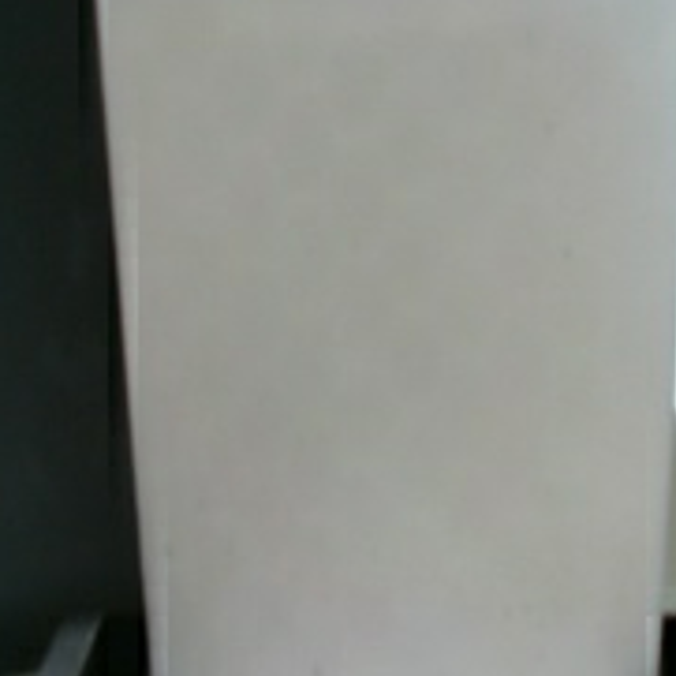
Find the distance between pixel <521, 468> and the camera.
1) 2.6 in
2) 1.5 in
1
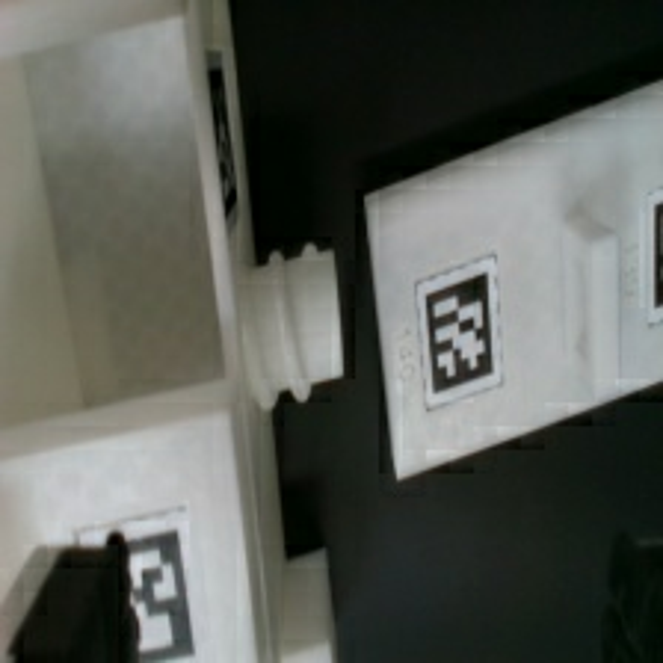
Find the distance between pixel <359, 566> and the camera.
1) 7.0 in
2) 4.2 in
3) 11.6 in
1
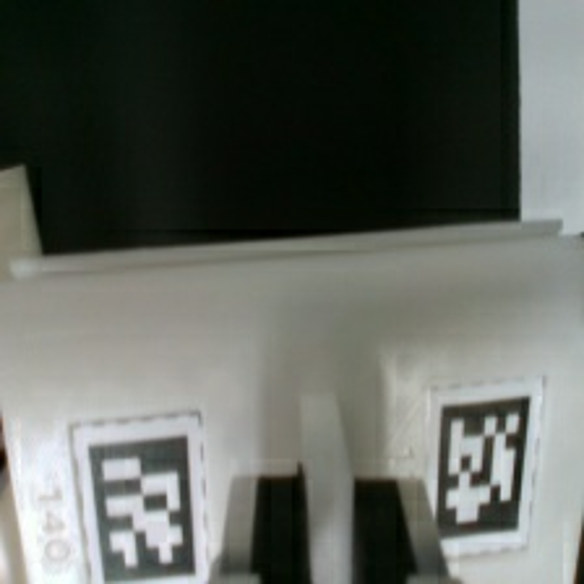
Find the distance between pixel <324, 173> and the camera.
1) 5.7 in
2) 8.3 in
1
